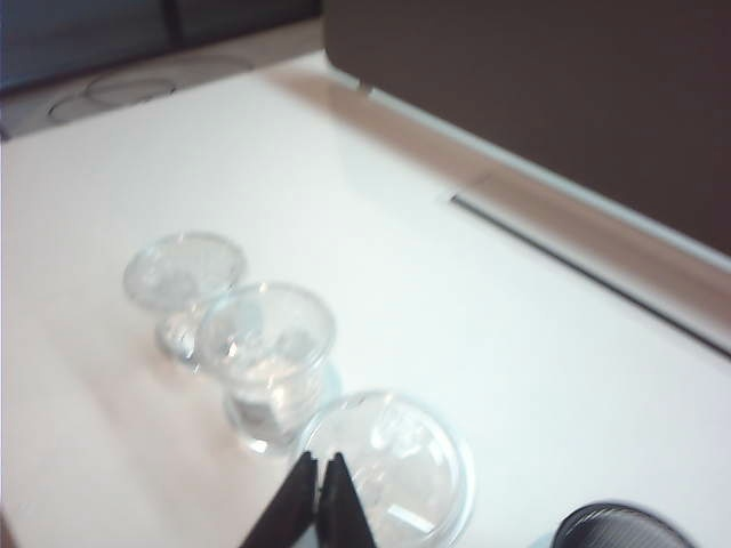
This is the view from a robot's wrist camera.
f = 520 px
- distance camera the point at (714, 86)
Answer in a sentence.
- Seen from the camera, the point at (714, 86) lies at a depth of 52.5 centimeters.
- Is the point at (647, 232) nearer to the camera than the point at (663, 401), or the other way round? Answer in a sentence.
- Comparing how far the point at (663, 401) and the point at (647, 232) are from the camera, the nearer is the point at (663, 401).
- Could you tell me how far apart the point at (215, 219) and the point at (671, 506) really are? Answer in a sentence.
- The distance from the point at (215, 219) to the point at (671, 506) is 55.4 centimeters.
- Now determine: the point at (215, 219) or the point at (474, 115), which is farther from the camera? Answer in a sentence.
- Of the point at (215, 219) and the point at (474, 115), the one farther from the camera is the point at (474, 115).
- Is the point at (482, 199) nearer the camera than the point at (671, 506), or is it the reverse? Answer in a sentence.
- In this photo, of the point at (482, 199) and the point at (671, 506), the one closer to the camera is the point at (671, 506).
